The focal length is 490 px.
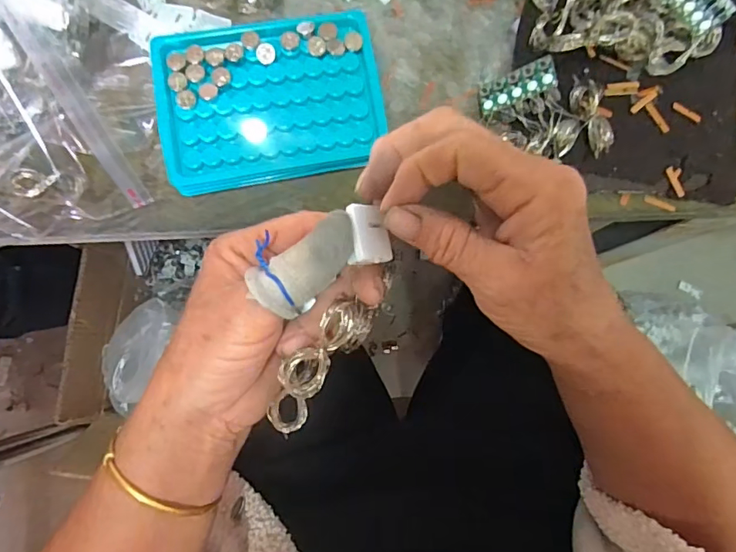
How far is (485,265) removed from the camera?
8.02 inches

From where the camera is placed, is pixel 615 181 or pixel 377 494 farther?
pixel 377 494

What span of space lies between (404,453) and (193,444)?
1.038 ft

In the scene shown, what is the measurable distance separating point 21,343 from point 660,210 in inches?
43.90

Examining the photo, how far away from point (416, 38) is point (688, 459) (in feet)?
0.982

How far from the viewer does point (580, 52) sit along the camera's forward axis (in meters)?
0.329

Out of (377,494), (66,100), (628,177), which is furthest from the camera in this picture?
(377,494)

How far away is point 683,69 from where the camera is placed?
327 mm

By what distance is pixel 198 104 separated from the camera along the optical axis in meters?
0.296

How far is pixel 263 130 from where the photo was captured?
0.298 metres

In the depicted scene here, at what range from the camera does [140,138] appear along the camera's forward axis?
1.063ft

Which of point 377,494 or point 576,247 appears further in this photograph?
point 377,494

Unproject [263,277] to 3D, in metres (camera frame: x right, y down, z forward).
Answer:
(-0.046, 0.001, 0.216)

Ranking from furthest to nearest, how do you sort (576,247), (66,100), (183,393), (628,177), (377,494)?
(377,494) > (628,177) > (66,100) > (183,393) > (576,247)

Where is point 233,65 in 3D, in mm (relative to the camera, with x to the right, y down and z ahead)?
(-82, -129, 301)

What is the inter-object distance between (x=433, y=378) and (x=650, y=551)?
0.285m

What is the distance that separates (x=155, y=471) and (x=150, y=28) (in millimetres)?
271

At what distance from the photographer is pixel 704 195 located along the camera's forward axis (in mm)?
329

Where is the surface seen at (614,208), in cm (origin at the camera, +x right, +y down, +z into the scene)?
(16.7, -4.5, 32.8)

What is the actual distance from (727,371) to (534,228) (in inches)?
36.64

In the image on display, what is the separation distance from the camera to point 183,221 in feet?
1.045

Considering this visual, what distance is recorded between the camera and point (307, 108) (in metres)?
0.304

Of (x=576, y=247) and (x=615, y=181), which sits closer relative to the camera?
(x=576, y=247)
